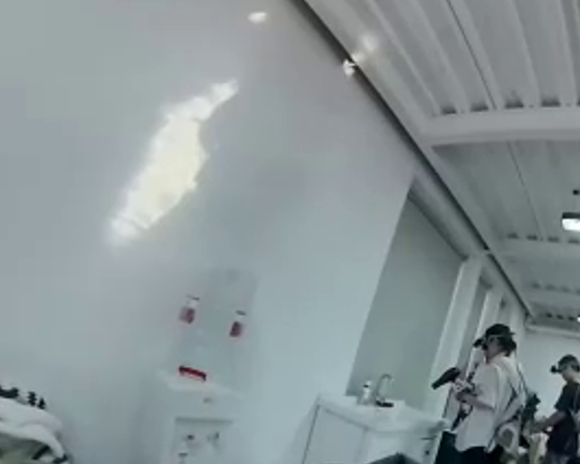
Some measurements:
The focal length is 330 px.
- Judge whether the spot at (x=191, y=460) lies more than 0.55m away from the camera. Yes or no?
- Yes.
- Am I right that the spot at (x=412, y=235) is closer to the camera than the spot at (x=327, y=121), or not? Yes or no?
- No.
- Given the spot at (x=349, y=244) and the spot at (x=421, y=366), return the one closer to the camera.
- The spot at (x=349, y=244).
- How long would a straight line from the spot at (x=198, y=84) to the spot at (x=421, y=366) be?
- About 2.88m.
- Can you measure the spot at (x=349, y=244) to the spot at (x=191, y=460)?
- About 1.46m.
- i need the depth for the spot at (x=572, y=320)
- About 3.68m.
